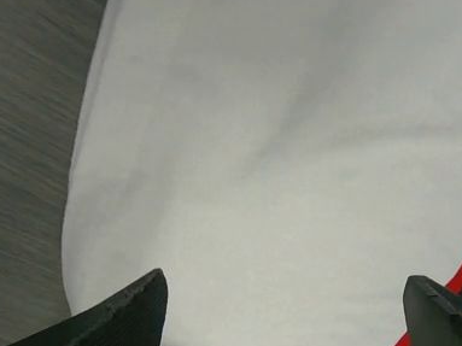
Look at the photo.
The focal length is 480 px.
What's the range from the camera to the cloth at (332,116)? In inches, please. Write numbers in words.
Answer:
Nine inches.
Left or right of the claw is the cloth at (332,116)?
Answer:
Right.
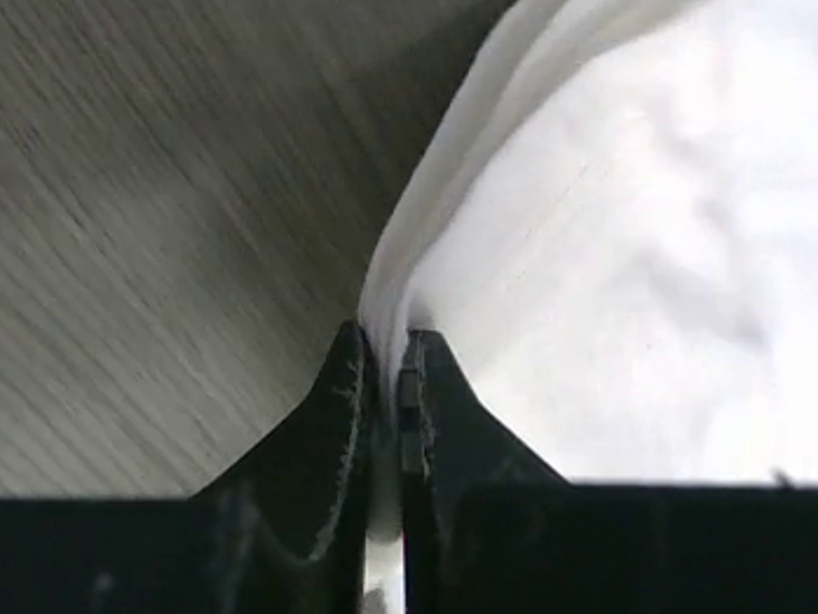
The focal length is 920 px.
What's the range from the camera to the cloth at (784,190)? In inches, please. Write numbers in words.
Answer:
Nine inches.
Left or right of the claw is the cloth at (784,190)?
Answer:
Right.
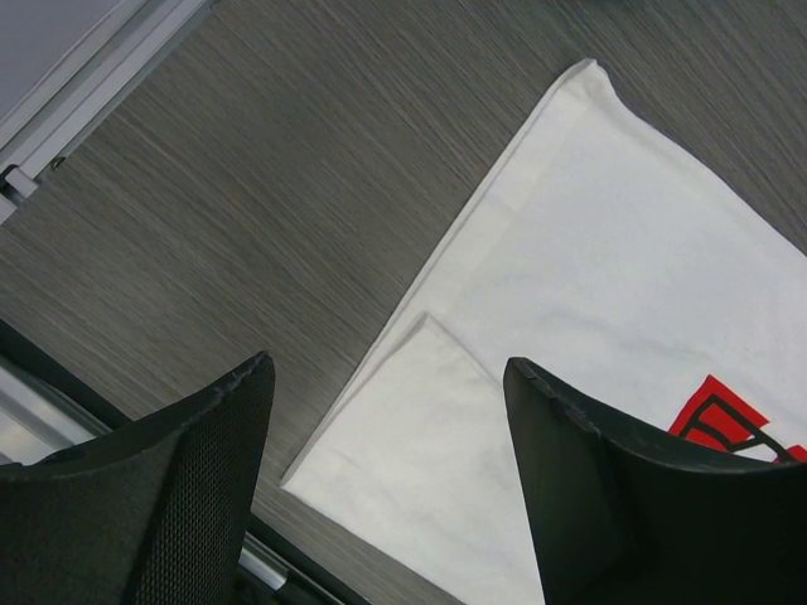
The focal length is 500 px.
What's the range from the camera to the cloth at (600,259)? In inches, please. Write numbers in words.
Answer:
Fourteen inches.
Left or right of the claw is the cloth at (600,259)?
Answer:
Right.
